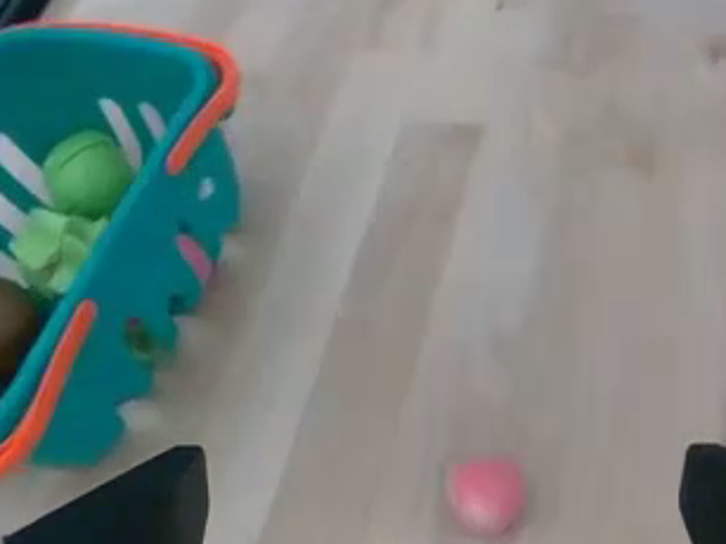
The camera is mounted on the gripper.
From the camera's viewpoint, the closer of the small red ball located at [488, 500] and the green ball located at [88, 176] is the small red ball.
The small red ball located at [488, 500] has a width of 3.0 cm.
Going straight from the green ball located at [88, 176] to the small red ball located at [488, 500] covers 27.6 cm.
